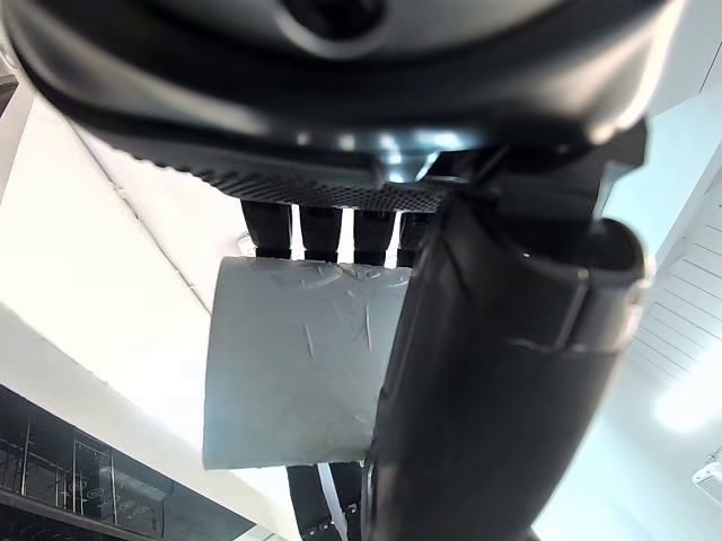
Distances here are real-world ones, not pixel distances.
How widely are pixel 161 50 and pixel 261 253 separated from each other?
0.312 feet

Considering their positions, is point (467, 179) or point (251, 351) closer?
point (467, 179)

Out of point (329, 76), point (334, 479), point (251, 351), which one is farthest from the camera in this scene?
point (334, 479)

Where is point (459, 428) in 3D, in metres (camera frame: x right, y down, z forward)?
(0.015, 0.027, 0.063)

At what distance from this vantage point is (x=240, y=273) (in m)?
0.116

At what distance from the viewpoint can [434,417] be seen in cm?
6.6

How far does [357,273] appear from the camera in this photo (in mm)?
124

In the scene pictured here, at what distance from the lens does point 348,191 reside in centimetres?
8.0

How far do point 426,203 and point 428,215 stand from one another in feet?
0.082

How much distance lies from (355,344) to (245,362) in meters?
0.035

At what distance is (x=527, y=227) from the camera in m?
0.053

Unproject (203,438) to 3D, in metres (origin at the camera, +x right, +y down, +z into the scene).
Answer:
(-0.052, 0.047, 0.102)

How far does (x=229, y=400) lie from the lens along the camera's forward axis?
105 millimetres

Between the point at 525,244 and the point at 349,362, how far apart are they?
7.7 centimetres

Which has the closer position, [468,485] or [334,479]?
[468,485]

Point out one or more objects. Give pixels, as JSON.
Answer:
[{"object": "cup", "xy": [295, 361]}]

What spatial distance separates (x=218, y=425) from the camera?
0.338 ft

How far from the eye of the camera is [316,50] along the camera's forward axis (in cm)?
4.3
